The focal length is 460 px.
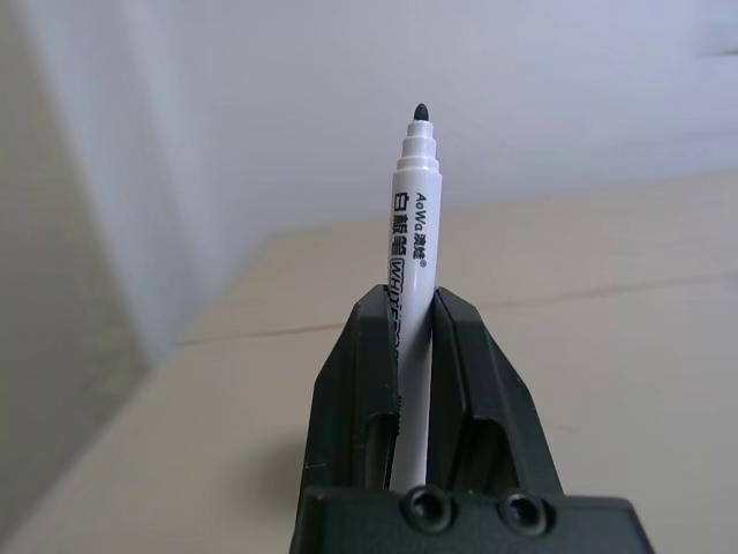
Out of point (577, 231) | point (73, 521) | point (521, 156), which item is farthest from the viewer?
point (521, 156)

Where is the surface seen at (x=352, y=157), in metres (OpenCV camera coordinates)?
(-0.036, -0.268, 0.999)

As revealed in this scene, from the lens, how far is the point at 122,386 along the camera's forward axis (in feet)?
3.25

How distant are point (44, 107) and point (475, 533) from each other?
1066 millimetres

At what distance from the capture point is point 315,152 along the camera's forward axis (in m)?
1.00

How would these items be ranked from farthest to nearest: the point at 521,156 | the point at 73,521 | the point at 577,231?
the point at 521,156
the point at 577,231
the point at 73,521

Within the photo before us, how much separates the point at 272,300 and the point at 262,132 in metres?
0.49

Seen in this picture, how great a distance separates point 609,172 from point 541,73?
0.26 metres

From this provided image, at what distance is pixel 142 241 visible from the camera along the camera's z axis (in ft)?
3.31

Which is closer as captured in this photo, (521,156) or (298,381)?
(298,381)

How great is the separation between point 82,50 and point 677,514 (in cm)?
113.1

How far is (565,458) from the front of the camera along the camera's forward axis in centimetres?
33.2

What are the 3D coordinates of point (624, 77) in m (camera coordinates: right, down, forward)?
(0.519, -0.410, 0.915)

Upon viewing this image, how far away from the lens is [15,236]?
80.2cm

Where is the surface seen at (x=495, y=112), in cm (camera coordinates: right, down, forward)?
(26.5, -35.1, 95.1)

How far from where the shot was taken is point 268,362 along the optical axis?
19.79 inches

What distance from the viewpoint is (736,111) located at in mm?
926

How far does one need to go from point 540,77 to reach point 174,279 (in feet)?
3.02

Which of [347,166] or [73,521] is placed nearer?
[73,521]

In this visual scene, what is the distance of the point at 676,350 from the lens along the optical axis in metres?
0.42

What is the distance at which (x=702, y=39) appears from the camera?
2.902 feet

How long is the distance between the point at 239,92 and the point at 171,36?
174 mm
